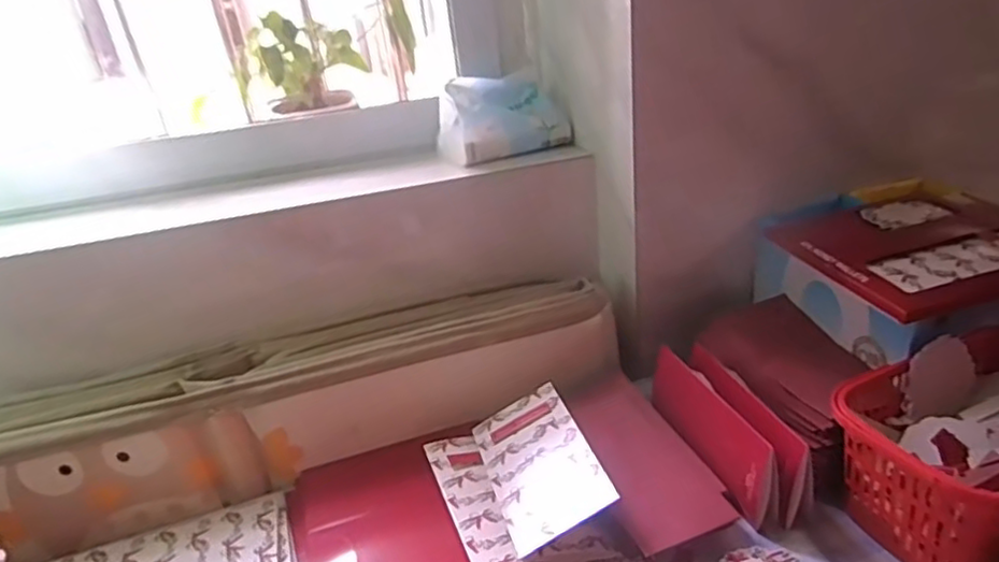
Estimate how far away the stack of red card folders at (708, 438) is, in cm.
59.1
